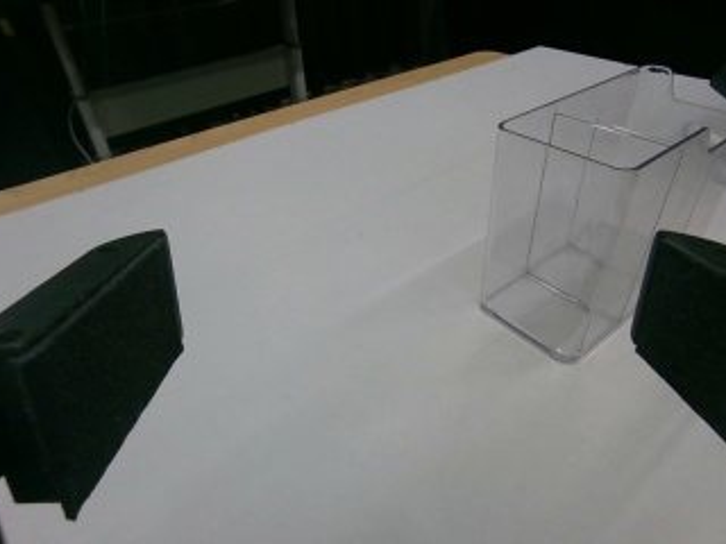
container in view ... Y
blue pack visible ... N
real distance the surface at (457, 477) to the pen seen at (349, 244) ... not in the image
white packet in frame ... N
